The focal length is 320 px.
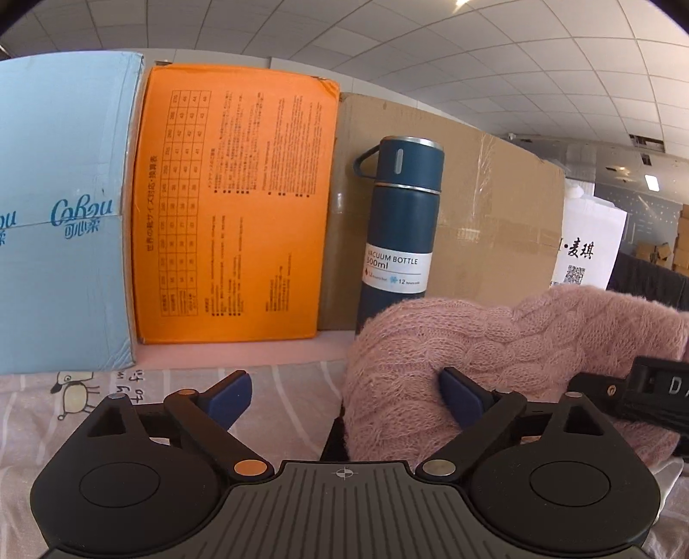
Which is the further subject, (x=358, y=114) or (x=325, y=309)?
(x=325, y=309)

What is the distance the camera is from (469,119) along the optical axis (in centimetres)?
457.1

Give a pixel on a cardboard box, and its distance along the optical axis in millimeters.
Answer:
[494,216], 401 millimeters

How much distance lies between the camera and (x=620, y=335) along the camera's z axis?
0.12 metres

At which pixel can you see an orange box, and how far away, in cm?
[233, 206], 28.3 cm

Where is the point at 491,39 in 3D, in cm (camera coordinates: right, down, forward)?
(131.3, -233.6, 200.3)

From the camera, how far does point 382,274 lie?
296 millimetres

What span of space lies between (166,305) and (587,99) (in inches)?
167.70

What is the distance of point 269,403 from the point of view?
9.00 inches

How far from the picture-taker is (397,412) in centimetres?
11.5

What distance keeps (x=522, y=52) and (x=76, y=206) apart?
3450 millimetres

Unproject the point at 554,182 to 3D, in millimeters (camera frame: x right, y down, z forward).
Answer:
(340, -186, 423)

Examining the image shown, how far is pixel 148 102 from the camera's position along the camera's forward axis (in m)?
0.21

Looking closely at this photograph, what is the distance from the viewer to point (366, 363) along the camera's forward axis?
14.2 centimetres

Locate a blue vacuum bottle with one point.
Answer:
[401, 233]

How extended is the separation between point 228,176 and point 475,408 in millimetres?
276

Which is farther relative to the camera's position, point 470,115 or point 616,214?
point 470,115

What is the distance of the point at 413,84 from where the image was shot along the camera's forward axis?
356.8cm

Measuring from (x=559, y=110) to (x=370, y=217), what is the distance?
456.1 cm

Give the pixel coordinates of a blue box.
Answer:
(60, 216)

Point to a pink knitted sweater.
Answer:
(494, 339)

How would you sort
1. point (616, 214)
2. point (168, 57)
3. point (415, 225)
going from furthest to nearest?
point (168, 57) > point (616, 214) > point (415, 225)
